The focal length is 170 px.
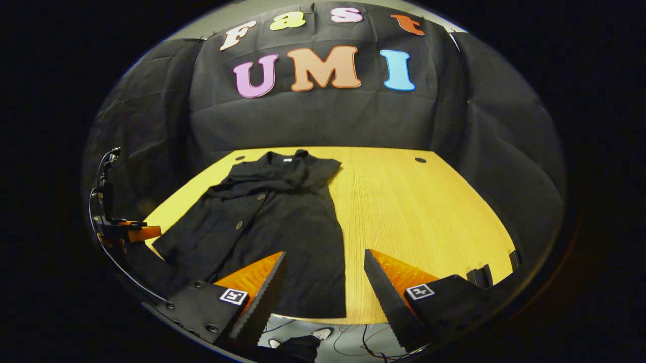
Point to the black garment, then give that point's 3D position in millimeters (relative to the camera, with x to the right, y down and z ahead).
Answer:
(282, 222), at (-69, 54, 301)

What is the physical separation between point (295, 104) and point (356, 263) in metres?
0.827

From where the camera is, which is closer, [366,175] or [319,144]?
[366,175]

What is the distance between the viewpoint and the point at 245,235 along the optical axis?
26.8cm

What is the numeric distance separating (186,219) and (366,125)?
0.845m

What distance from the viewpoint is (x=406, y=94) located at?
0.596 meters

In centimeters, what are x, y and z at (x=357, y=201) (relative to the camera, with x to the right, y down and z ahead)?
(8.7, 1.3, 37.4)

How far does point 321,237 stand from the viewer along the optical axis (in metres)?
0.275

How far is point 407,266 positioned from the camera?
10.3cm

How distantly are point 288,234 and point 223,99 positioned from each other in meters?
0.990

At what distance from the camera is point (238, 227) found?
0.924 feet

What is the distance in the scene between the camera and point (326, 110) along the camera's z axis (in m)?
0.720

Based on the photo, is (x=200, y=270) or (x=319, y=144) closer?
(x=200, y=270)

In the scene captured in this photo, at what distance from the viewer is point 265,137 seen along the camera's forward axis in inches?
33.14

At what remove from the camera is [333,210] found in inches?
13.36

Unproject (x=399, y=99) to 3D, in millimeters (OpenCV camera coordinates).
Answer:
(401, -550, 622)

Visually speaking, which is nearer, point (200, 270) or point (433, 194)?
point (200, 270)

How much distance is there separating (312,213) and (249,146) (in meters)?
0.779
